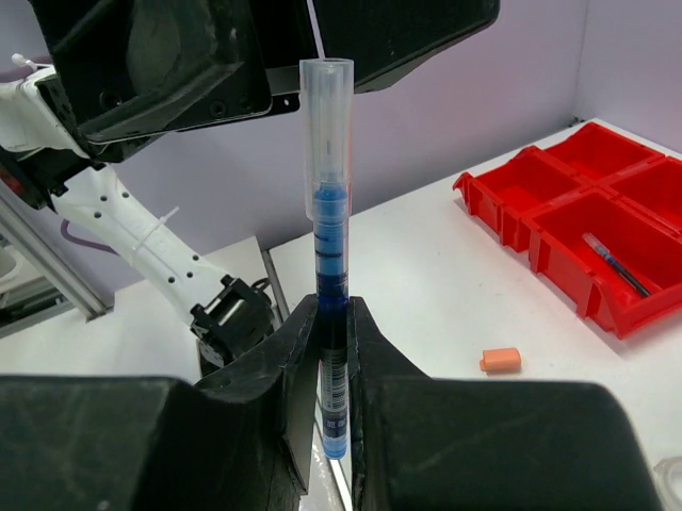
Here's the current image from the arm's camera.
the thin dark pen at <616, 263> depth:
542 mm
the spot at pixel <476, 60> depth:
728 mm
the spot at pixel <232, 126> depth:
649 mm
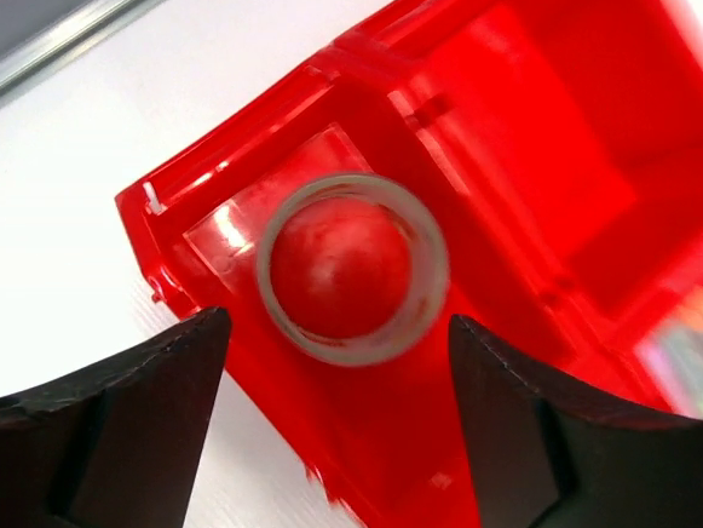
the grey tape roll at <430, 267> depth:
223 mm
the spot at pixel <315, 449> depth:
176 mm
the spot at pixel <393, 392> depth:
254 mm
